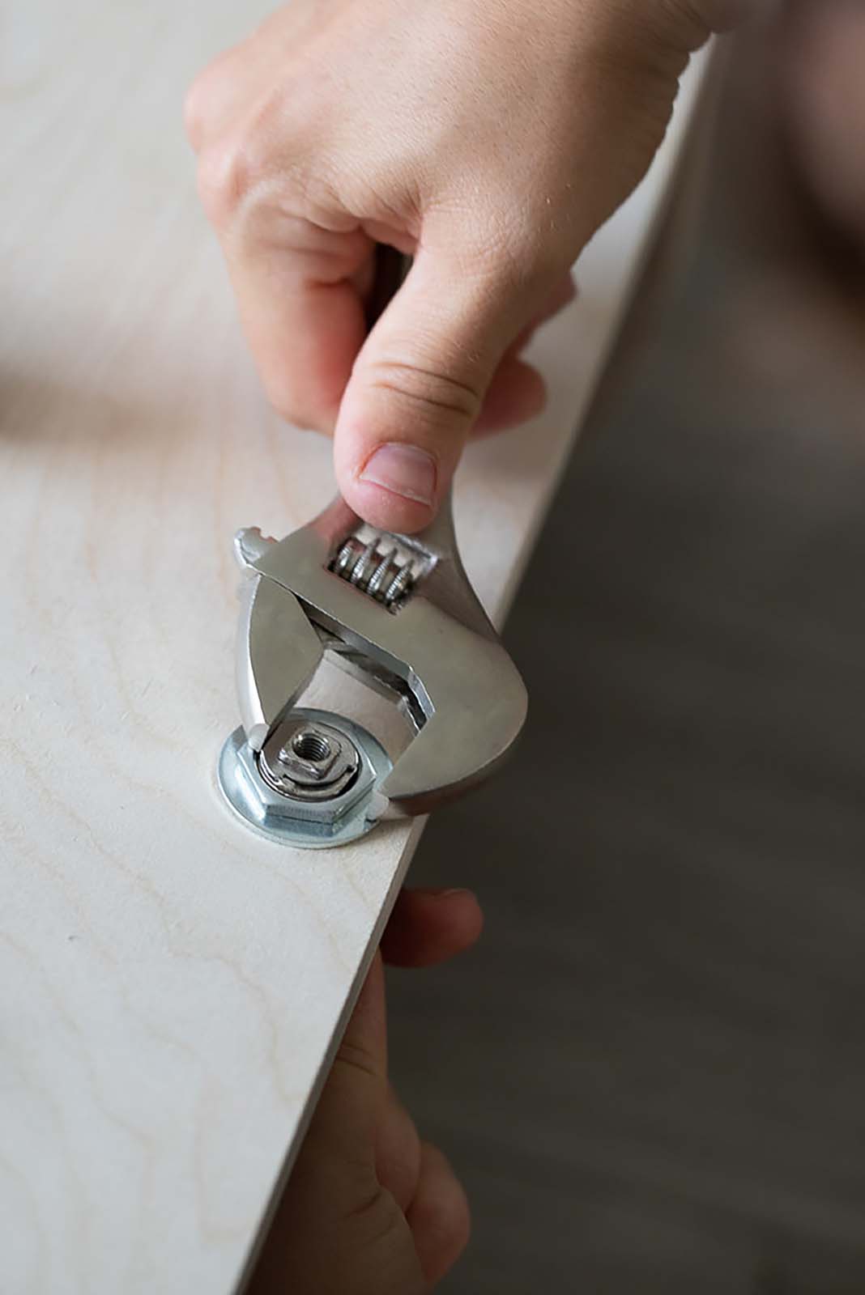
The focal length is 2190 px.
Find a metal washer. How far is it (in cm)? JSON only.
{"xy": [279, 806], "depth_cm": 39.1}
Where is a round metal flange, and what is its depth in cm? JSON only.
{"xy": [307, 802], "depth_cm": 39.3}
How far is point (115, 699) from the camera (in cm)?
41.0
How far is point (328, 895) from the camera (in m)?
0.38
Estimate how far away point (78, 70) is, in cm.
58.5
